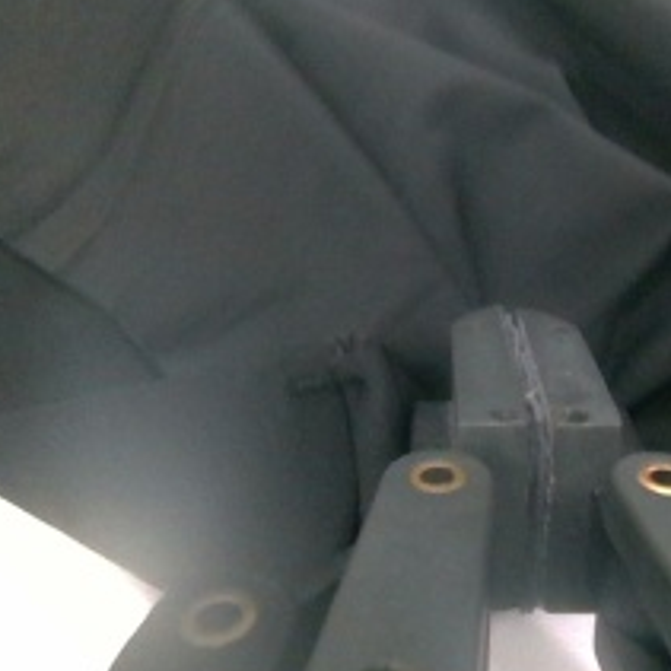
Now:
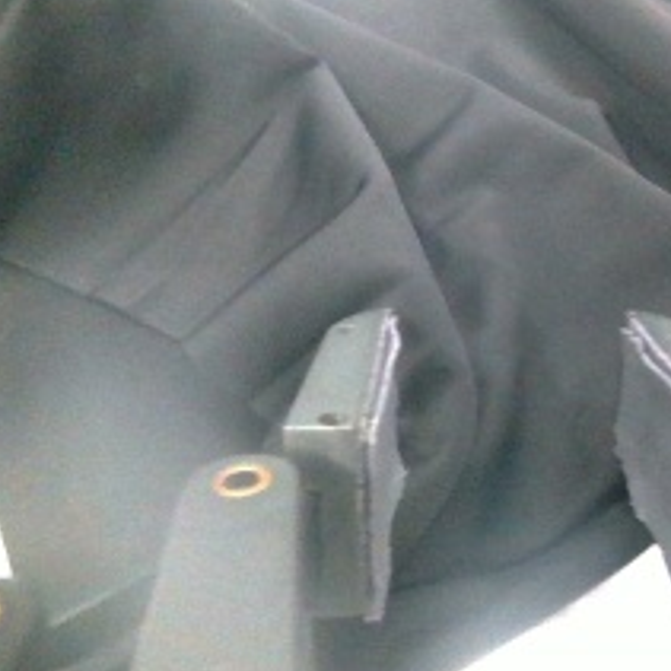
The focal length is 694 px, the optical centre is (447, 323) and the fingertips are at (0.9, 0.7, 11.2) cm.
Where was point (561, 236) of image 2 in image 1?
[512, 202]
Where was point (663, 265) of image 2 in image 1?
[619, 230]
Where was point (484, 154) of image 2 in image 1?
[433, 123]
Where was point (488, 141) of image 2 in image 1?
[437, 109]
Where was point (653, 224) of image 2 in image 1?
[610, 189]
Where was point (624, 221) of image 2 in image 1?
[580, 186]
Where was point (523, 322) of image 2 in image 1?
[467, 290]
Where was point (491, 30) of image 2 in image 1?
out of view
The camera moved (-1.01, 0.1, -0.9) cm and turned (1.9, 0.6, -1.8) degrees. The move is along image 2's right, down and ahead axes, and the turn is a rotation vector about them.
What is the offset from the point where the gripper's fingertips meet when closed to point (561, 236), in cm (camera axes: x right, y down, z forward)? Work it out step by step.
Match in image 1: (512, 202)
Lens distortion: small
Corrected for the turn = (512, 202) rotated by (-1.9, -0.6, 1.8) degrees = (508, 228)
Parallax in x = 508 - 561 = -53 px
Pixels from centre = 508 - 447 = 61 px
Depth = (focal length * move right - pixels from centre * move ahead) / parallax = (694 * (-1.01) - 61 * (-0.9)) / (-53) = (-700.94 - (-54.9)) / (-53) = -646.04 / (-53) = 12.2 cm
Right of the camera = (x - centre x) * depth / focal length = (561 - 447) * 12.2 / 694 = 2.0 cm
Down from the camera = (y - centre y) * depth / focal length = (236 - 323) * 12.2 / 694 = -1.5 cm
From the fingertips = (right, down, depth) - fingertips = (2.0, -1.5, 12.2) - (0.9, 0.7, 11.2) = (1.1, -2.2, 1.0) cm
If I closed now, would that point be between the fingertips? no
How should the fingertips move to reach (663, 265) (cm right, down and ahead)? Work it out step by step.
Match in image 1: (619, 230)
Lens distortion: small
Corrected for the turn = (619, 230) rotated by (-1.9, -0.6, 1.8) degrees = (613, 259)
Parallax in x = 613 - 663 = -50 px
Pixels from centre = 613 - 447 = 166 px
Depth = (focal length * move right - pixels from centre * move ahead) / parallax = (694 * (-1.01) - 166 * (-0.9)) / (-50) = (-700.94 - (-149.4)) / (-50) = -551.54 / (-50) = 11.0 cm
Right of the camera = (x - centre x) * depth / focal length = (663 - 447) * 11.0 / 694 = 3.4 cm
Down from the camera = (y - centre y) * depth / focal length = (265 - 323) * 11.0 / 694 = -0.9 cm
From the fingertips = (right, down, depth) - fingertips = (3.4, -0.9, 11.0) - (0.9, 0.7, 11.2) = (2.5, -1.6, -0.2) cm
If I closed now, would that point be between the fingertips? maybe
